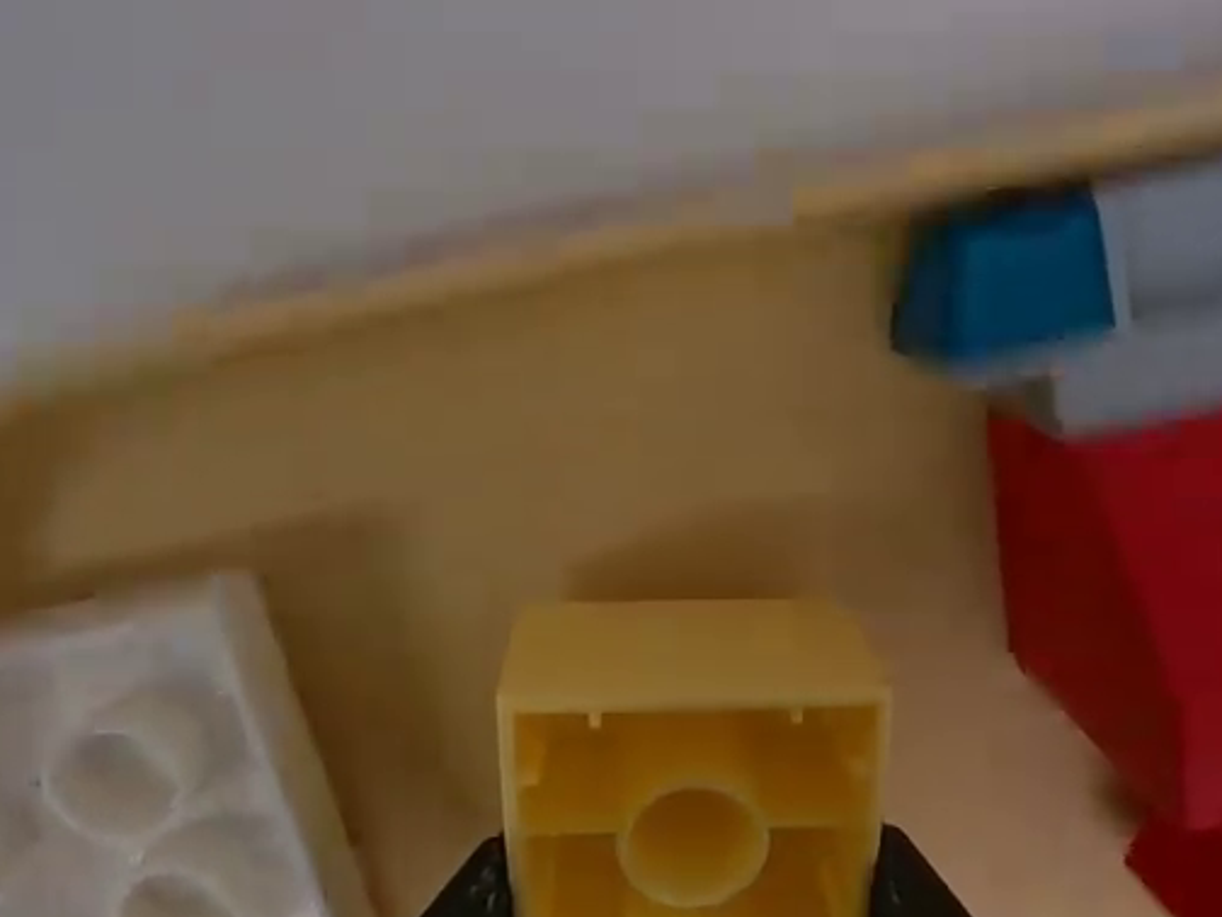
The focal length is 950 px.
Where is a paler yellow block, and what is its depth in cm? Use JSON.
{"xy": [694, 743], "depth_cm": 8.5}
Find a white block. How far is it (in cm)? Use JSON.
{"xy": [107, 760], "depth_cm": 9.1}
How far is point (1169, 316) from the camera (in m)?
0.081
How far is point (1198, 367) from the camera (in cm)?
8.2
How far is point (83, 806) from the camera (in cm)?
9.1
